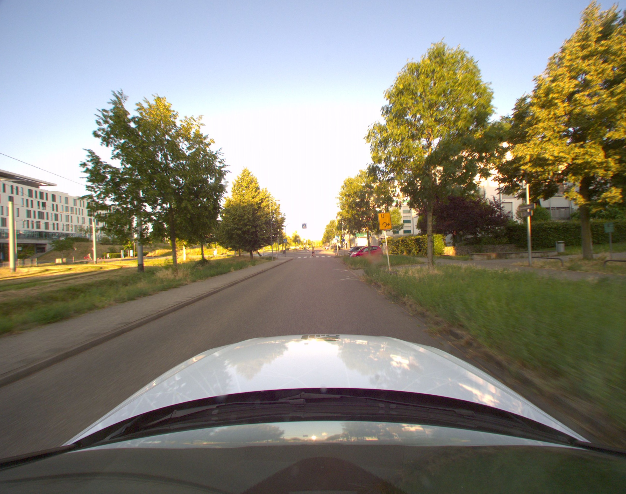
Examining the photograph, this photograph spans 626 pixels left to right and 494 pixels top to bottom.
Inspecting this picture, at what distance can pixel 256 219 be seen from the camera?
89.6ft

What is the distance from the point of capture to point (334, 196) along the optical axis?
70.7 ft

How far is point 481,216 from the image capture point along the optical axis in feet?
74.5

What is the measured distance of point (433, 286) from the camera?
5337 millimetres

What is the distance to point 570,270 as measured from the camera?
8963 millimetres

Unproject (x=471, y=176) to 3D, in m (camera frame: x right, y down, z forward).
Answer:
(4.82, -2.15, 7.35)

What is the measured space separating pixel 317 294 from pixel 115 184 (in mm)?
9370

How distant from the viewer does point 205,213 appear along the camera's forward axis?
11.1 meters

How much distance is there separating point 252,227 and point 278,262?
6311mm

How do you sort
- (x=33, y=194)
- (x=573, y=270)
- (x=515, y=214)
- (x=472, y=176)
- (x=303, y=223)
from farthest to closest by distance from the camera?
(x=33, y=194), (x=303, y=223), (x=515, y=214), (x=573, y=270), (x=472, y=176)

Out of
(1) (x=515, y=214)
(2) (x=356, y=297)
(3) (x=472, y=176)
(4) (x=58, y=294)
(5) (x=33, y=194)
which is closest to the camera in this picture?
(2) (x=356, y=297)

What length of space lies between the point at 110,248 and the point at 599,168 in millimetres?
99664

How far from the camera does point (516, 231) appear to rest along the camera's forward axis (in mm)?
22201

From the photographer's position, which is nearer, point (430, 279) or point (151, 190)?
point (430, 279)

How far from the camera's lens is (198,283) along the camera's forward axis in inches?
408

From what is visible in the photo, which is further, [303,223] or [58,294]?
[303,223]

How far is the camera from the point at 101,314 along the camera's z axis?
553 centimetres

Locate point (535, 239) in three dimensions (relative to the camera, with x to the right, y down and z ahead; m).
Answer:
(19.69, -0.51, 21.13)

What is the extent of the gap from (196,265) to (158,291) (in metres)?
10.7

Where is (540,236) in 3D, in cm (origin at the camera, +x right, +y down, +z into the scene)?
(2008, -78, 2107)

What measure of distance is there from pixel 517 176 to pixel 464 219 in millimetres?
8948

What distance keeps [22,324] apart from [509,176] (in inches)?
738

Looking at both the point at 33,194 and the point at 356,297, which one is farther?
the point at 33,194
